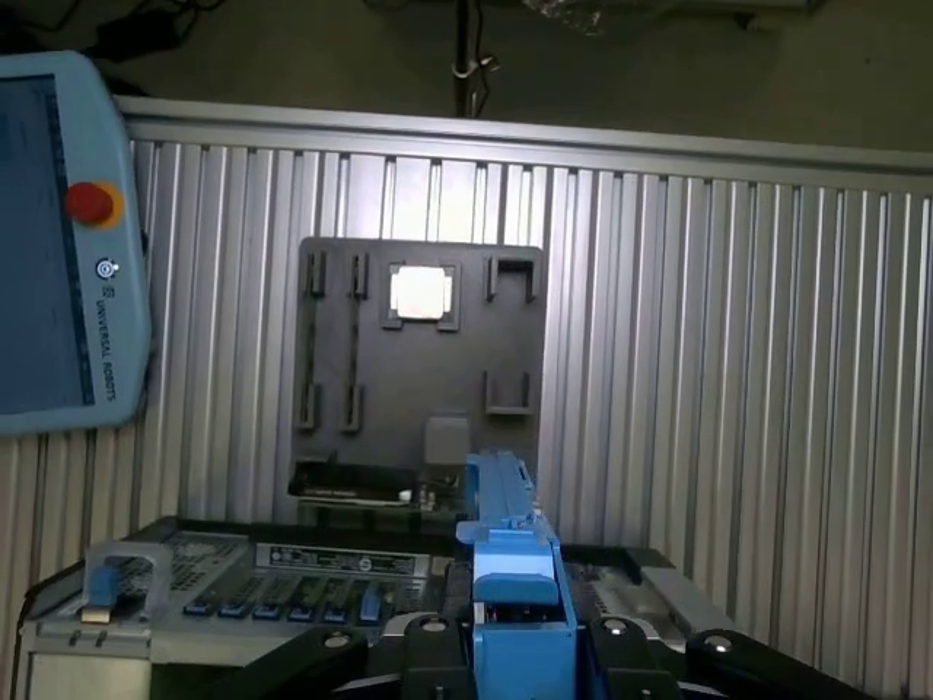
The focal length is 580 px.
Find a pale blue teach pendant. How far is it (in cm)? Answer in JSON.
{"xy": [73, 248], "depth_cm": 44.6}
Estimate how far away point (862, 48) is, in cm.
137.4
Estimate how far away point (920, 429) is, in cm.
50.0
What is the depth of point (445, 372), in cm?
48.1
